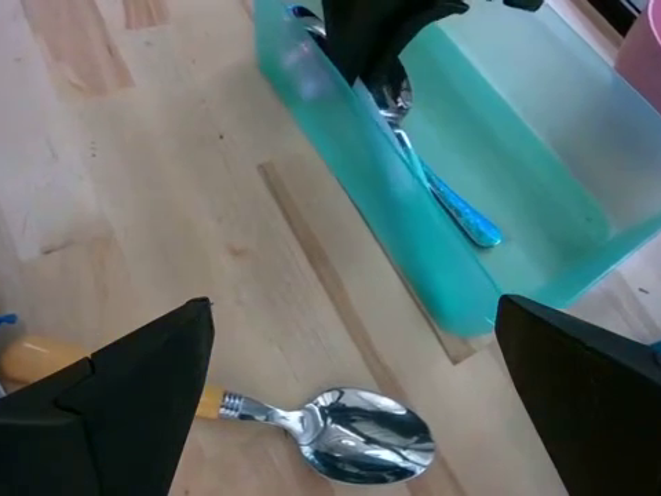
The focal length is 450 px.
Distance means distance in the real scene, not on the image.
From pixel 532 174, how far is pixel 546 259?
0.224 ft

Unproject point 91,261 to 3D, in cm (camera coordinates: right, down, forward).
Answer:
(-11.9, 0.6, 22.1)

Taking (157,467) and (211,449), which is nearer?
(157,467)

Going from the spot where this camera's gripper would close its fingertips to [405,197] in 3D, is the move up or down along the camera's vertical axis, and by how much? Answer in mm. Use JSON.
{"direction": "up", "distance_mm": 43}

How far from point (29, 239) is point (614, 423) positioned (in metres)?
0.245

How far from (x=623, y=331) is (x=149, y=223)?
0.289 meters

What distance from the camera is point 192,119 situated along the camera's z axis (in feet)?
0.897

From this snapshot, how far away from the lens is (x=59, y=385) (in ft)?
0.211

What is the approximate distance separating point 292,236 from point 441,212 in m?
0.086

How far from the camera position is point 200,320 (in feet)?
0.312

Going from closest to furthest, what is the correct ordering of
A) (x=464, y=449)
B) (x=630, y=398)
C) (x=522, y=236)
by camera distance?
1. (x=630, y=398)
2. (x=464, y=449)
3. (x=522, y=236)

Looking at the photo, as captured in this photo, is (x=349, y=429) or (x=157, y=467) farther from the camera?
(x=349, y=429)

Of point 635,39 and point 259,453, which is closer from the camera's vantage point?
point 259,453

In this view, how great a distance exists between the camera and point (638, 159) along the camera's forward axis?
0.293m

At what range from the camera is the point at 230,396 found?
20.1cm

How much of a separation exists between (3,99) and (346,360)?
0.785ft

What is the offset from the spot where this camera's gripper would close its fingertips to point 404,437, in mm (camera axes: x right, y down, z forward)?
(23, 66, 90)

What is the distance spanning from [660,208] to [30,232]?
0.363 meters

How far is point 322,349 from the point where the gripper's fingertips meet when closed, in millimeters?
126

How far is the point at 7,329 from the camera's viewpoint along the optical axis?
19.6cm

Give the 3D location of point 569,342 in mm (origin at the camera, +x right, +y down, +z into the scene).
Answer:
(43, 17, 82)

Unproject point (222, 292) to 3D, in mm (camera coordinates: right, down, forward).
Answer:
(-56, 23, 230)

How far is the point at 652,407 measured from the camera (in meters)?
0.065

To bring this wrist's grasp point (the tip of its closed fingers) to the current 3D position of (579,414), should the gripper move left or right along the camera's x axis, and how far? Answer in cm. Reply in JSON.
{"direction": "right", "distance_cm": 3.5}

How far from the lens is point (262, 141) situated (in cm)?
27.9

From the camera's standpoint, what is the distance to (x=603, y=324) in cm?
28.0

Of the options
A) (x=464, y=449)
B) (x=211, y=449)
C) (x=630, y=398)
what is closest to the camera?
(x=630, y=398)
